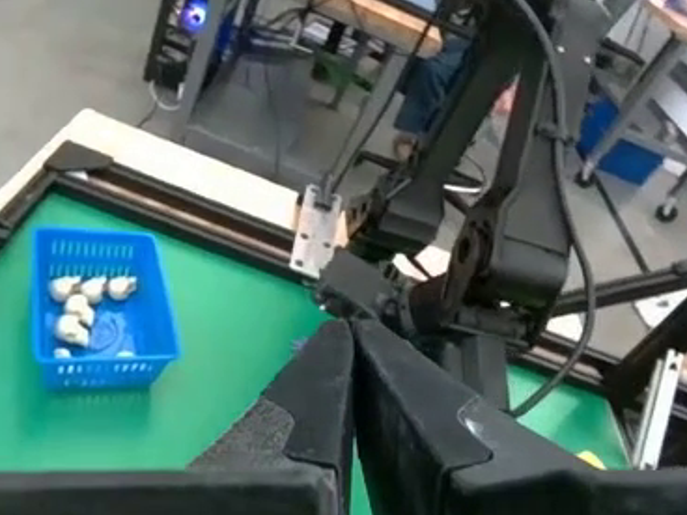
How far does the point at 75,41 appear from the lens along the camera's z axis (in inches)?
96.25

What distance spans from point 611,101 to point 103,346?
3.804 meters

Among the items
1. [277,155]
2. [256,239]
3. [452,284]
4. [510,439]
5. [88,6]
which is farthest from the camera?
[88,6]

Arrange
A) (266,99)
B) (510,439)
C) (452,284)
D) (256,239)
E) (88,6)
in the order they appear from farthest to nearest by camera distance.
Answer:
(88,6) → (266,99) → (256,239) → (452,284) → (510,439)

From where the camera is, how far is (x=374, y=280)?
0.568 meters

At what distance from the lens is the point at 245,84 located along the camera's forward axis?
2464 mm

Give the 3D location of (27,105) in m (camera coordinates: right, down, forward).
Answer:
(-1.105, -0.531, 2.008)

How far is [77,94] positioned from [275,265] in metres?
1.862

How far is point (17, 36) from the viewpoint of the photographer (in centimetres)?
229.5

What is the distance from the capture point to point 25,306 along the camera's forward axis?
51.8cm

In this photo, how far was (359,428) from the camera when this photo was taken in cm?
9.2

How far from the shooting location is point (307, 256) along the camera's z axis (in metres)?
0.721

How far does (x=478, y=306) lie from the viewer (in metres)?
0.454

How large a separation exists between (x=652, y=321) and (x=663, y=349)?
7.088ft

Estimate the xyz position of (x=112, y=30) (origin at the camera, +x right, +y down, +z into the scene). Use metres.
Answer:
(-1.056, -1.038, 2.659)

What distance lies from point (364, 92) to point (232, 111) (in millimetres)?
752

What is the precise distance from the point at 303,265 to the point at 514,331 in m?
0.309

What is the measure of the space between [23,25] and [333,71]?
131.8 centimetres

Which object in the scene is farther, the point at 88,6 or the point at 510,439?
the point at 88,6

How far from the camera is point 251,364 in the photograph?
23.09 inches

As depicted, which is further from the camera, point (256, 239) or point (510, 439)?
point (256, 239)

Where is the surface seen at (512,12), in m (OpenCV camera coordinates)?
(0.130, -0.191, 0.477)

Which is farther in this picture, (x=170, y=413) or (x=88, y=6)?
(x=88, y=6)
